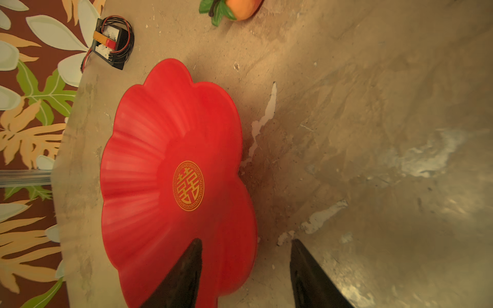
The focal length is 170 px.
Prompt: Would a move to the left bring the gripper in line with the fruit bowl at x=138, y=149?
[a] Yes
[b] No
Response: [a]

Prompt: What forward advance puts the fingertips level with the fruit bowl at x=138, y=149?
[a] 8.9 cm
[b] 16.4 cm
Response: [b]

